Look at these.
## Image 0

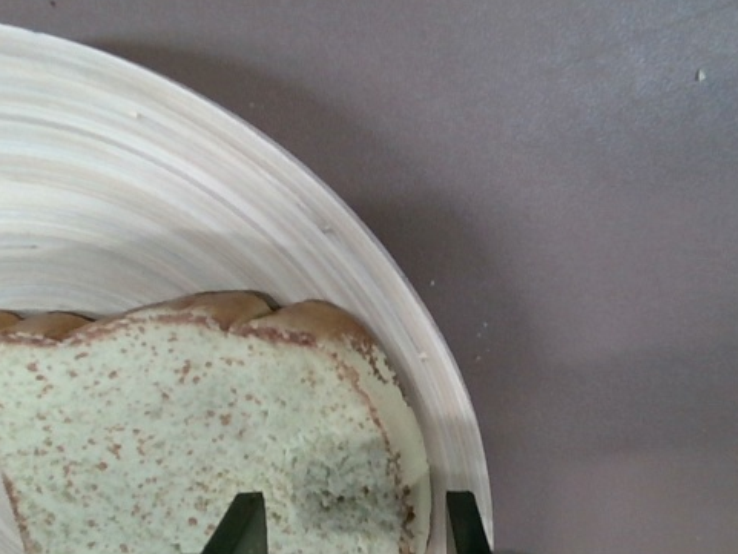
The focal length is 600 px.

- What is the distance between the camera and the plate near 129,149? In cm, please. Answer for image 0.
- I'd estimate 16.9cm.
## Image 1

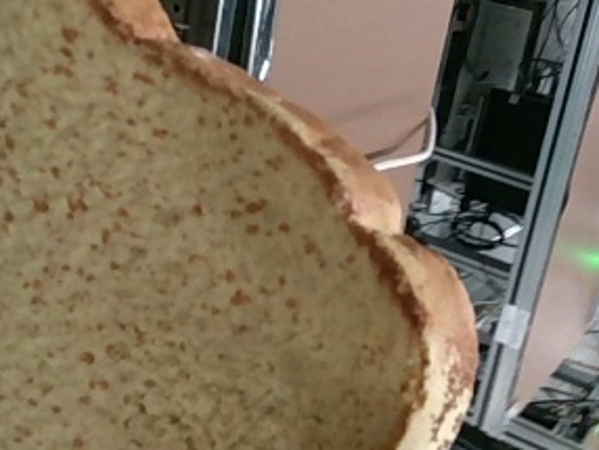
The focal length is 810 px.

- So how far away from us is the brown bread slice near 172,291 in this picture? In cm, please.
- The brown bread slice near 172,291 sits about 16.4cm away.
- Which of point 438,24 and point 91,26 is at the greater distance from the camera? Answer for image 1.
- Point 438,24 is the farther one.
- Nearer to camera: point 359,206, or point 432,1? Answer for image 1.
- I'd say point 359,206.
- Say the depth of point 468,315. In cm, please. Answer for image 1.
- I'd estimate 15.7cm.
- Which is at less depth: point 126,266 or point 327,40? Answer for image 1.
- Point 126,266 is closer to the camera.
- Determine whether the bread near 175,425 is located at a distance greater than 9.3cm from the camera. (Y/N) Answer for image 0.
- Y
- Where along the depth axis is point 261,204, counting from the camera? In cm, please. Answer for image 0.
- 16.5cm, roughly.
